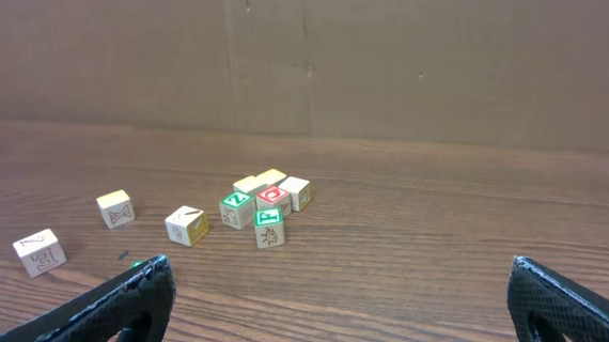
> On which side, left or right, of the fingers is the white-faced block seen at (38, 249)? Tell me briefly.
Left.
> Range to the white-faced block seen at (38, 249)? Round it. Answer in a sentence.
That's 34 centimeters.
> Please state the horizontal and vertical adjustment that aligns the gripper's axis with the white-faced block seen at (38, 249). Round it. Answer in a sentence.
It's 30 centimeters to the left and 16 centimeters down in the gripper's frame.
